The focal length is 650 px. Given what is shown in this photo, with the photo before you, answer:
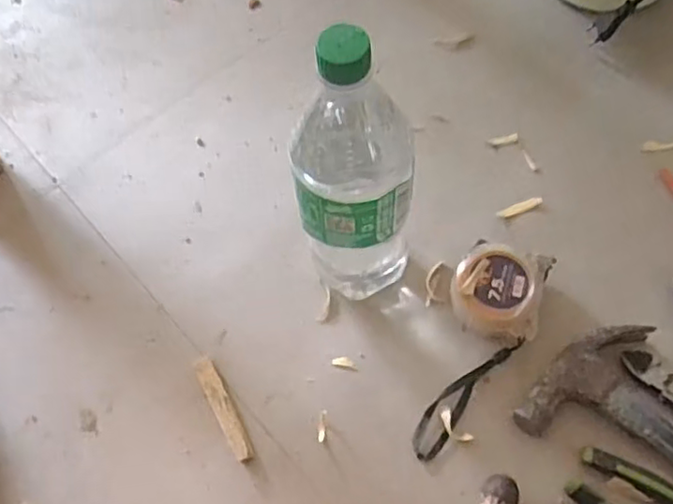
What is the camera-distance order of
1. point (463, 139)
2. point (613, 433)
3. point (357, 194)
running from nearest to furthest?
1. point (357, 194)
2. point (613, 433)
3. point (463, 139)

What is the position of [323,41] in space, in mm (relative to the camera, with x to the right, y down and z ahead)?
(-7, -111, 346)

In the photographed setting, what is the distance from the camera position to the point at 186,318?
571mm

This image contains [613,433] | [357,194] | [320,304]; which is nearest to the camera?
[357,194]

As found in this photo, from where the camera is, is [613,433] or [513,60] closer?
[613,433]

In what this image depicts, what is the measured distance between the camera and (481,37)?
0.683 metres

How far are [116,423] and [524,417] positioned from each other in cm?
32.5

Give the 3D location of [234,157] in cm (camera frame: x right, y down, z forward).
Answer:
(-10.0, -9.3, 64.6)

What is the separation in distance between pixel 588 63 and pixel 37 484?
63.1cm

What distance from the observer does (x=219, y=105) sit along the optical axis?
0.675 meters

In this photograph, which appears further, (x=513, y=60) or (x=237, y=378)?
(x=513, y=60)

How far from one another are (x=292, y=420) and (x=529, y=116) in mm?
370

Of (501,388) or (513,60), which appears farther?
(513,60)

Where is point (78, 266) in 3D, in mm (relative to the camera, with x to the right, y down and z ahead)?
(-236, 13, 597)

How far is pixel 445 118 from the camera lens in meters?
0.643

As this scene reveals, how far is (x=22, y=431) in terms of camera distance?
1.745 ft

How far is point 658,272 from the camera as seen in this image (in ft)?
1.864

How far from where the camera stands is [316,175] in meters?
0.420

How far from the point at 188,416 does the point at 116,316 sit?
11.5 centimetres

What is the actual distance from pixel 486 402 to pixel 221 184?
318 millimetres

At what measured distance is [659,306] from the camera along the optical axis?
1.811 feet

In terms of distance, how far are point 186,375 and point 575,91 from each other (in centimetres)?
45.8

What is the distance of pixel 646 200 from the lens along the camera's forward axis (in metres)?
0.593
